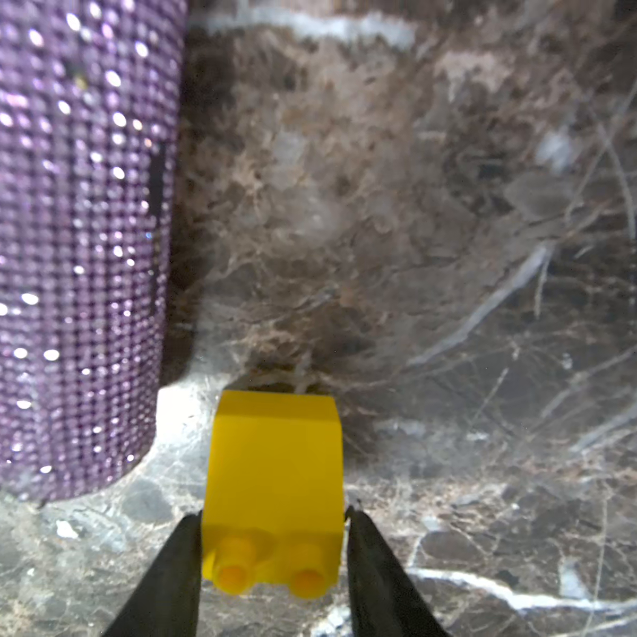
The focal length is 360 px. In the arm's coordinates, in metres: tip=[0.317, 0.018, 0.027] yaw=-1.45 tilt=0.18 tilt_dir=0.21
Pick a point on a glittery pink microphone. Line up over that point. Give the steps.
Glittery pink microphone: pixel (52, 238)
Where the gripper would land: (271, 531)
Error right in the picture ≈ -0.033 m
Error up in the picture ≈ 0.071 m
Picture right, in the arm's axes = (cos(yaw), sin(yaw)) = (cos(-1.45), sin(-1.45)) = (0.121, -0.993)
Picture up, in the arm's axes = (-sin(yaw), cos(yaw)) = (0.993, 0.121)
Move = error right × picture right + error up × picture up = -0.033 × (0.121, -0.993) + 0.071 × (0.993, 0.121) = (0.067, 0.041) m
Goal = tip + move = (0.317, 0.018) + (0.067, 0.041) = (0.384, 0.059) m
Length of the move = √(0.067² + 0.041²) = 0.079 m
Lined up before moving (within 0.02 m)? 0.079 ≥ 0.02, so no
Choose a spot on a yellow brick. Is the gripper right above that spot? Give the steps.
Yellow brick: pixel (275, 481)
Where the gripper would land: (271, 531)
Error right in the picture ≈ 0.001 m
Error up in the picture ≈ 0.018 m
Picture right, in the arm's axes = (cos(yaw), sin(yaw)) = (cos(-1.45), sin(-1.45)) = (0.121, -0.993)
Picture up, in the arm's axes = (-sin(yaw), cos(yaw)) = (0.993, 0.121)
Move = error right × picture right + error up × picture up = 0.001 × (0.121, -0.993) + 0.018 × (0.993, 0.121) = (0.018, 0.001) m
Goal = tip + move = (0.317, 0.018) + (0.018, 0.001) = (0.335, 0.019) m
Length of the move = √(0.018² + 0.001²) = 0.018 m
Lined up (within 0.02 m)? 0.018 < 0.02, so yes
